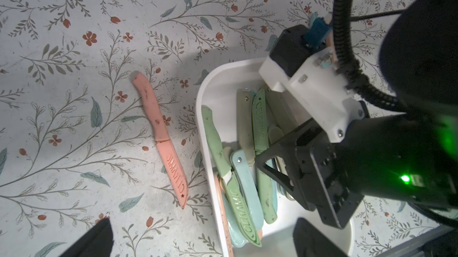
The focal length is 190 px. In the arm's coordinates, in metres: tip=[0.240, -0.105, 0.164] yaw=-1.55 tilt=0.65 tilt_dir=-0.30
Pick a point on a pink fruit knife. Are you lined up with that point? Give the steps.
Pink fruit knife: at (158, 134)
Going straight down, the gripper lands at: (175, 181)
Error right in the picture ≈ -0.022 m
Error up in the picture ≈ 0.054 m
Picture right, in the arm's axes = (cos(yaw), sin(yaw)) = (cos(-1.55), sin(-1.55)) = (0.021, -1.000)
Picture up, in the arm's axes = (-sin(yaw), cos(yaw)) = (1.000, 0.021)
Move = error right * picture right + error up * picture up = -0.022 * (0.021, -1.000) + 0.054 * (1.000, 0.021) = (0.054, 0.023) m
Target = tip + move = (0.240, -0.105) + (0.054, 0.023) = (0.294, -0.082) m
Distance to move = sqrt(0.054^2 + 0.023^2) = 0.059 m
Lined up (within 0.02 m)? 0.059 >= 0.02, so no
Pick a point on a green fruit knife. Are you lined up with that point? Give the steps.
Green fruit knife: at (260, 123)
Going straight down, the gripper lands at: (175, 181)
Error right in the picture ≈ 0.116 m
Error up in the picture ≈ 0.071 m
Picture right, in the arm's axes = (cos(yaw), sin(yaw)) = (cos(-1.55), sin(-1.55)) = (0.021, -1.000)
Picture up, in the arm's axes = (-sin(yaw), cos(yaw)) = (1.000, 0.021)
Move = error right * picture right + error up * picture up = 0.116 * (0.021, -1.000) + 0.071 * (1.000, 0.021) = (0.073, -0.115) m
Target = tip + move = (0.240, -0.105) + (0.073, -0.115) = (0.313, -0.220) m
Distance to move = sqrt(0.073^2 + (-0.115)^2) = 0.136 m
Lined up (within 0.02 m)? 0.136 >= 0.02, so no
